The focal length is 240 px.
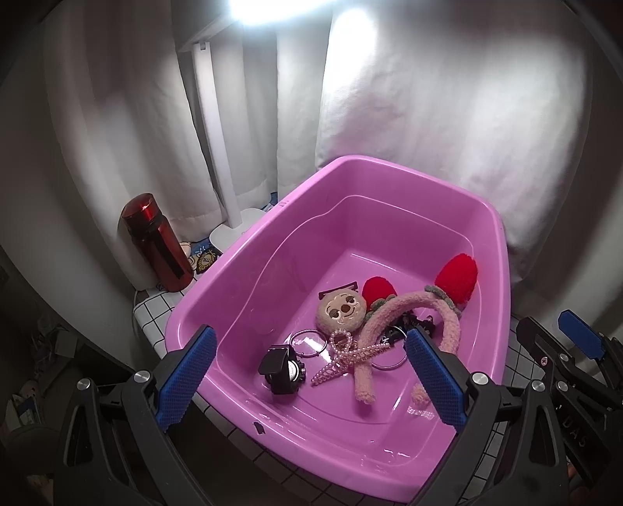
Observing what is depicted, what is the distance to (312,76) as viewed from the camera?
0.30m

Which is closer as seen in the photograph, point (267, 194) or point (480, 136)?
point (480, 136)

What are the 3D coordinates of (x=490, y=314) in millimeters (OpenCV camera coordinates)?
(163, 49, 170)

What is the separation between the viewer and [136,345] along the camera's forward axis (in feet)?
1.59

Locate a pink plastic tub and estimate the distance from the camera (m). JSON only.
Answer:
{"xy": [241, 272], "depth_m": 0.216}

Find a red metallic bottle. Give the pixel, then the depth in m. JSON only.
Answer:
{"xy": [157, 243], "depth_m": 0.315}

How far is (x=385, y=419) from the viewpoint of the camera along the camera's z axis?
0.25 meters

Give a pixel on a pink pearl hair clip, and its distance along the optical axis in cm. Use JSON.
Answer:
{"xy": [343, 356], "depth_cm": 28.0}

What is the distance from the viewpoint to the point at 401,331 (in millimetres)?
322

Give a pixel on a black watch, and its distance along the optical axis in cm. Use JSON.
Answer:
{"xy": [280, 368], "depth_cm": 19.7}

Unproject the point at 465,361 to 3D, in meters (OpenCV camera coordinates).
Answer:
(0.143, 0.094, 0.176)

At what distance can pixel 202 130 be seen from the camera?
0.31 m

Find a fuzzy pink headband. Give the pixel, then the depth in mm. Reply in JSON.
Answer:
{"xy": [389, 315], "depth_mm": 318}

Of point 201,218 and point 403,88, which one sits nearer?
point 403,88

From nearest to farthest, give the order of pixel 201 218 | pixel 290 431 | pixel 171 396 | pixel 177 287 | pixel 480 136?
pixel 171 396 < pixel 290 431 < pixel 480 136 < pixel 177 287 < pixel 201 218

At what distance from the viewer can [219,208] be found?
0.45m

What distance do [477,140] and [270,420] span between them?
15.20 inches

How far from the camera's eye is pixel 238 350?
0.24m

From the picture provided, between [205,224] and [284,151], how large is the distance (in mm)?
217

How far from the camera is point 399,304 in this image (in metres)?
0.31

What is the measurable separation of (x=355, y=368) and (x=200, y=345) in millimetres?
241

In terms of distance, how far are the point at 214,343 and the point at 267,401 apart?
0.23m
